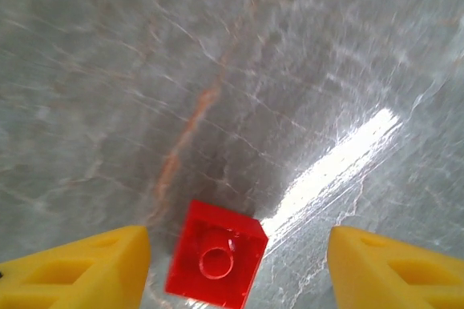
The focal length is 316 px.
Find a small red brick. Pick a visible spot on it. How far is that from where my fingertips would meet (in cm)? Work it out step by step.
Where the fingertips would meet: pixel (237, 240), depth ≈ 9.4 cm
Small red brick: pixel (215, 266), depth ≈ 12.1 cm
Forward = object depth - fingertip depth = 12.1 - 9.4 = 2.7 cm
Right of the fingertips ≈ -0.8 cm
Down from the fingertips ≈ 2.0 cm
Total distance = √(forward² + right² + down²) = √(2.7² + (-0.8)² + 2.0²) = 3.5 cm
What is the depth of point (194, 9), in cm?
13.5
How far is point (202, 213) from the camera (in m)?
0.122
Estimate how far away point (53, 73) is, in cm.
13.0
